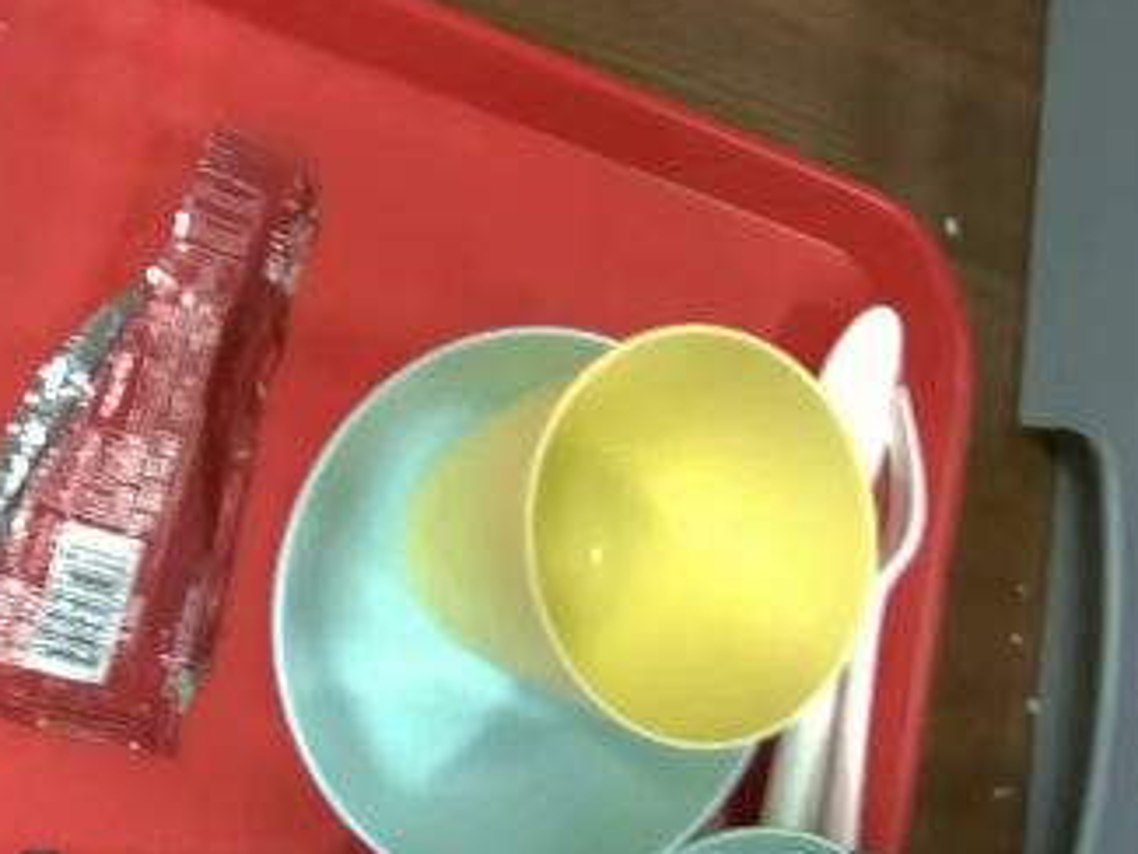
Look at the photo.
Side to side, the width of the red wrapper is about 0.049 meters.
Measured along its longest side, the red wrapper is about 0.137 meters.
